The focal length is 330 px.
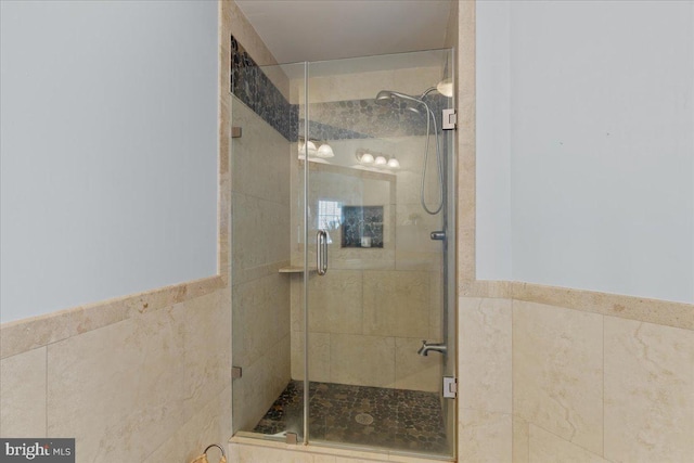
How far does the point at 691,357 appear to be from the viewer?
33.4 inches

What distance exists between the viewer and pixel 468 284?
1.36 meters

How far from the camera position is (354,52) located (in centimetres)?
220

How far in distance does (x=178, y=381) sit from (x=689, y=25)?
6.16 feet

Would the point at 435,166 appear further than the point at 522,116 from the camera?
Yes

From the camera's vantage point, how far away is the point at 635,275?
3.15 ft

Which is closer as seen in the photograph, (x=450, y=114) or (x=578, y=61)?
(x=578, y=61)

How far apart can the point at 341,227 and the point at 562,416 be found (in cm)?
115

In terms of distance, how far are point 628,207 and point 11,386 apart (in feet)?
5.28

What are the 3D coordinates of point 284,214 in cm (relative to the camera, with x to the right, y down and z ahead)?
(-32, -9, 168)

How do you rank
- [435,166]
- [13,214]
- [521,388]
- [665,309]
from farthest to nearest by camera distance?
[435,166]
[521,388]
[665,309]
[13,214]

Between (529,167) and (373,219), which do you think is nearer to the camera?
(529,167)

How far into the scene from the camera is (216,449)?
4.75ft

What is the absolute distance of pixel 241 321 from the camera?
5.34 feet

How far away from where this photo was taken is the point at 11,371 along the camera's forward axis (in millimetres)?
677

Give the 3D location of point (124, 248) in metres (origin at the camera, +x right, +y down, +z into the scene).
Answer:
(-0.64, 0.05, 0.95)

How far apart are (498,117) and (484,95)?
4.3 inches

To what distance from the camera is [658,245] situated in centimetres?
91

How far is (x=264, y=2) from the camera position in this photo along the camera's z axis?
64.6 inches

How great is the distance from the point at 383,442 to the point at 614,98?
1620 millimetres

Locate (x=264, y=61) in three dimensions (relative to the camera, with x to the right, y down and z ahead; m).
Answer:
(-0.51, -1.05, 2.02)

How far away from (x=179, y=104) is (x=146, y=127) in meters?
0.21

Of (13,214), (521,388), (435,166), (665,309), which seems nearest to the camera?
(13,214)
